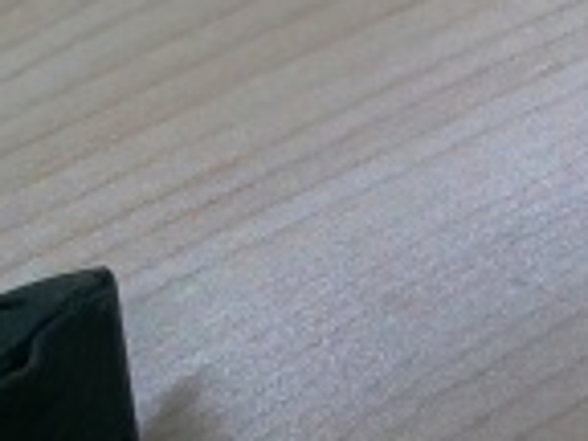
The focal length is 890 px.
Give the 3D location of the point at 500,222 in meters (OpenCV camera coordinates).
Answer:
(0.026, 0.000, 0.107)

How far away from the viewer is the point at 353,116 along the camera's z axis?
0.387ft

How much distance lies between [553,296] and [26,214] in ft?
0.218

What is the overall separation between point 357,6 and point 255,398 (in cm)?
5.8

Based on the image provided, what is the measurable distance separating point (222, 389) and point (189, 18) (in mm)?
55

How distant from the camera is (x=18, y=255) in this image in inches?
4.56

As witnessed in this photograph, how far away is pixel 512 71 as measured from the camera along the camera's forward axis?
4.62 inches

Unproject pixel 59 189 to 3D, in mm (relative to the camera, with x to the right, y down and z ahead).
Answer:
(-29, -4, 120)

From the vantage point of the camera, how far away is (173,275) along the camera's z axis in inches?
4.38

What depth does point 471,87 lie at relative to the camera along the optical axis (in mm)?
117

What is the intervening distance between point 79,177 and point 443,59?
0.050m

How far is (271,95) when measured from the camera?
0.122 m

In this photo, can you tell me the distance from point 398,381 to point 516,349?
0.014 meters

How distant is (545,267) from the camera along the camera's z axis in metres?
0.103

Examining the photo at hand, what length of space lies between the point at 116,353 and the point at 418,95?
0.054m

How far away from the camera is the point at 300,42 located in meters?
0.125

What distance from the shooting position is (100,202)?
11.8 cm

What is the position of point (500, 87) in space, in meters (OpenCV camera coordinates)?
(0.028, -0.018, 0.117)
